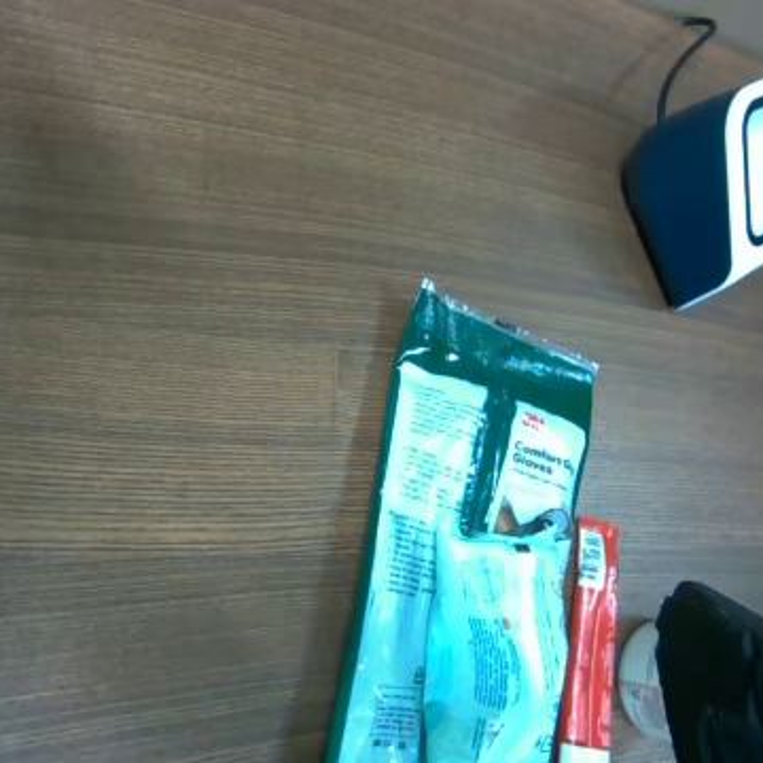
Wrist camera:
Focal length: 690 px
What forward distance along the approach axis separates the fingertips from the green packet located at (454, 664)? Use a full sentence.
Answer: Looking down the gripper's axis, the fingertips are behind the green packet by 15.6 cm.
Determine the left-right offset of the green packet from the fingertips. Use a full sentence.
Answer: The arm's lateral step to align the jaws with the green packet is 6.9 cm to the right.
